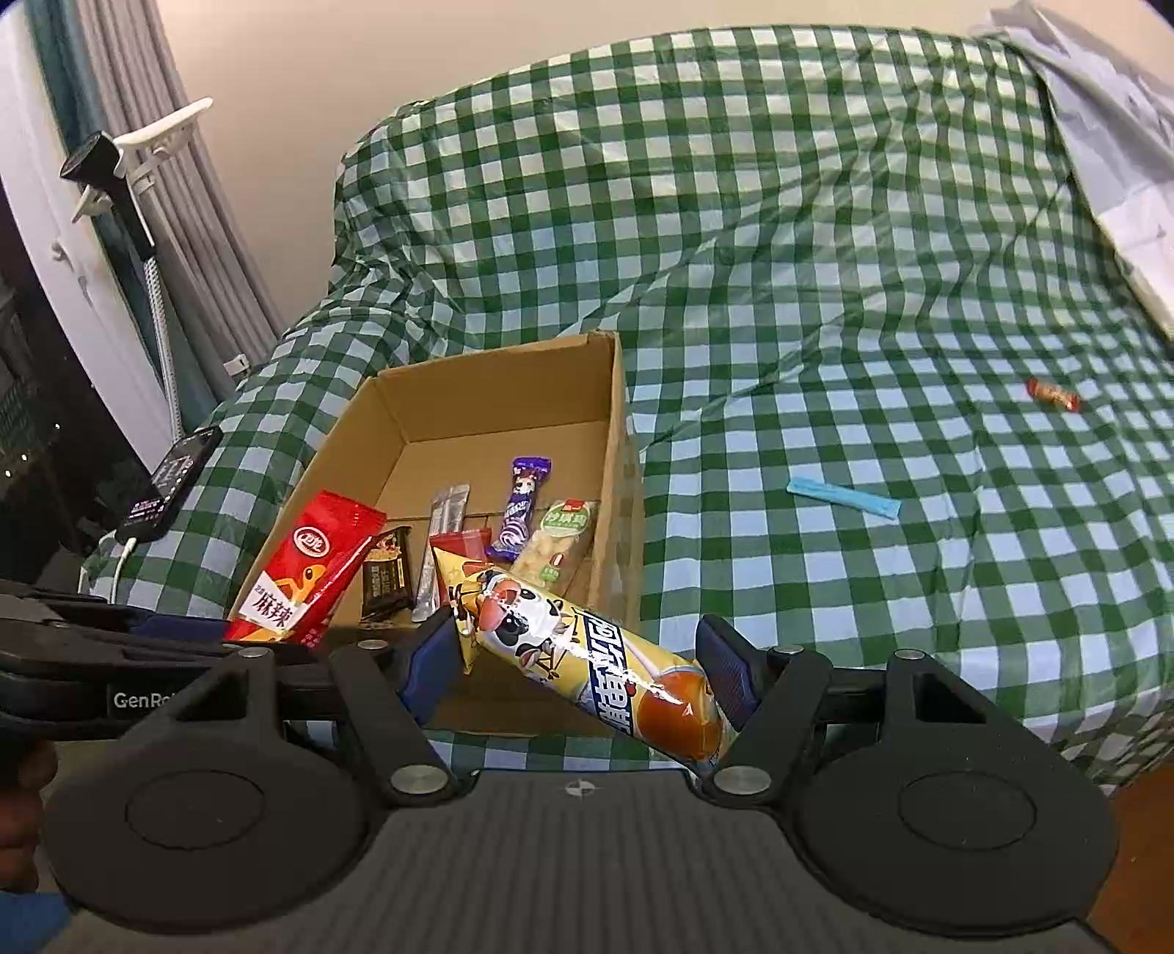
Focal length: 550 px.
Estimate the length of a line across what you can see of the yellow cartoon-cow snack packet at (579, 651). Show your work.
True size ≈ 2.2 cm
Edges: (559, 693), (597, 615)
Apparent size = √((597 − 559)² + (693 − 615)²) = 87 px
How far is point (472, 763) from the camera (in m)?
0.361
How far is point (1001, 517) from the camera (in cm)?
38.3
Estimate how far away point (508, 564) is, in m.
0.451
